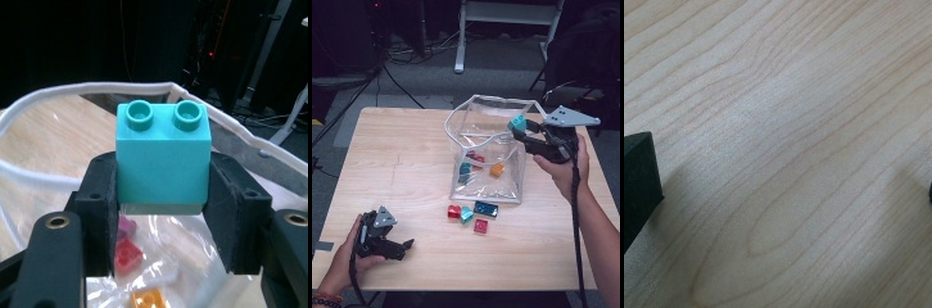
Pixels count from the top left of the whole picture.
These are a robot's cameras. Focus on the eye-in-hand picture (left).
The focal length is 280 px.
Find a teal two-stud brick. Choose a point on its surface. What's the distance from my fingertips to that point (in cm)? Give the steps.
Where the fingertips would meet: at (160, 170), depth: about 11.2 cm
Teal two-stud brick: at (162, 153), depth: about 9.5 cm
Ahead = object depth - fingertip depth = 9.5 - 11.2 = -1.7 cm
Right of the fingertips: about -0.1 cm
Down from the fingertips: about -0.7 cm
Distance = sqrt(ahead^2 + right^2 + down^2) = sqrt((-1.7)^2 + (-0.1)^2 + (-0.7)^2) = 1.8 cm
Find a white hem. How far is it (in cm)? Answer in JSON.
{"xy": [40, 96], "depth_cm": 24.1}
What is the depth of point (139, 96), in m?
0.279
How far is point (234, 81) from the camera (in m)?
1.677
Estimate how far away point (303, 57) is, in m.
1.713
